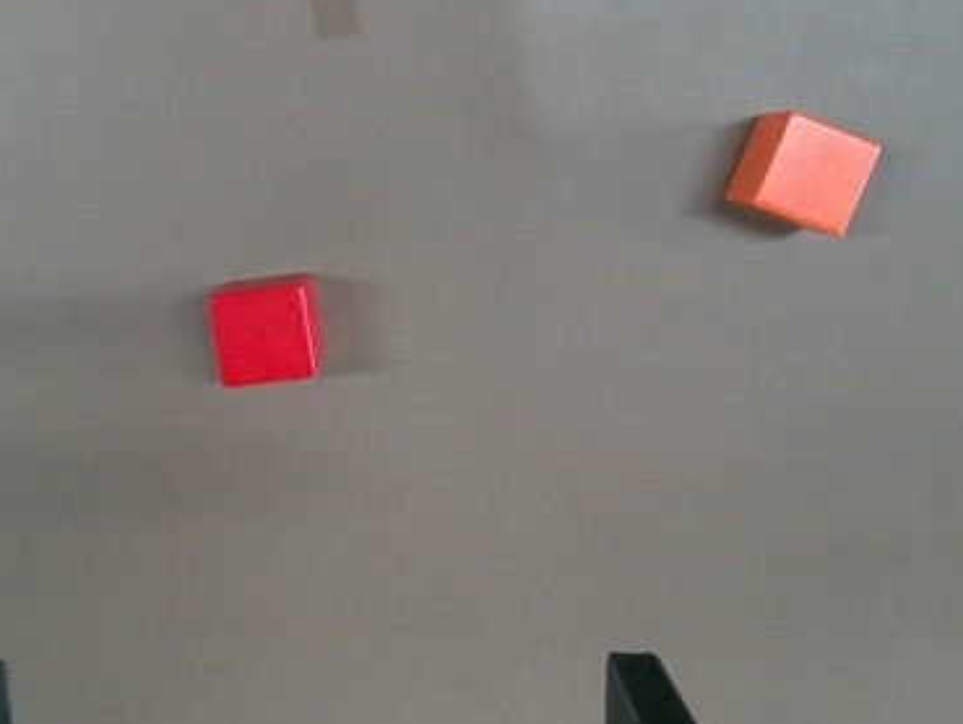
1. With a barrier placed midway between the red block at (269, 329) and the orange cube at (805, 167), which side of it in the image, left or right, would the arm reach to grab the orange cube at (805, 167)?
Right
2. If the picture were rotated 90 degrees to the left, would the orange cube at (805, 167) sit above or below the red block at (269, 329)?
Above
